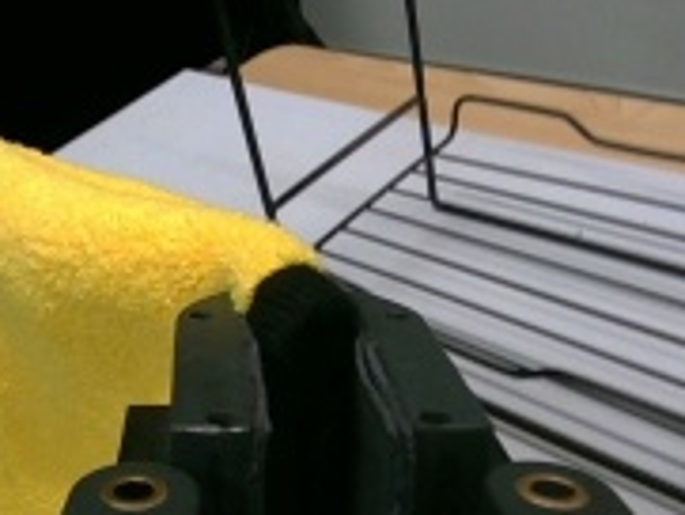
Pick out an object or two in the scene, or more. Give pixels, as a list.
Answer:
- wire rack [667, 289]

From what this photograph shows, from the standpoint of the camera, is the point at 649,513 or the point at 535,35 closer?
the point at 649,513

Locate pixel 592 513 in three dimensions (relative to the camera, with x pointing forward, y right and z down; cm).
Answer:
(6.7, 1.9, 2.0)

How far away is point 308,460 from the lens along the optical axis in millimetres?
91

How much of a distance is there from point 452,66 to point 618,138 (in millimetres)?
1329

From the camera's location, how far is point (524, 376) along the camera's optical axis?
0.333 metres

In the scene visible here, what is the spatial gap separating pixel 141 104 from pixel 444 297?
32.9 cm

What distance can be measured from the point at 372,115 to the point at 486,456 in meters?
0.467

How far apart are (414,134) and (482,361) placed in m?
0.195

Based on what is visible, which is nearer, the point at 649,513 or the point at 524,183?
the point at 649,513

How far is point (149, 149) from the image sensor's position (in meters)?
0.548

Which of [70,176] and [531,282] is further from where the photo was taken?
[531,282]

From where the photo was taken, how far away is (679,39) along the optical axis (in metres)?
1.482

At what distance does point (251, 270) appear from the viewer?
11.0 centimetres

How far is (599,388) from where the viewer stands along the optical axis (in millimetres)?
323

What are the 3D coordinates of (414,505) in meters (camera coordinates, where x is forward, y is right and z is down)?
(0.074, 0.006, 0.022)

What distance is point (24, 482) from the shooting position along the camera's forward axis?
0.515ft

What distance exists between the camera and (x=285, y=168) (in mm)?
493
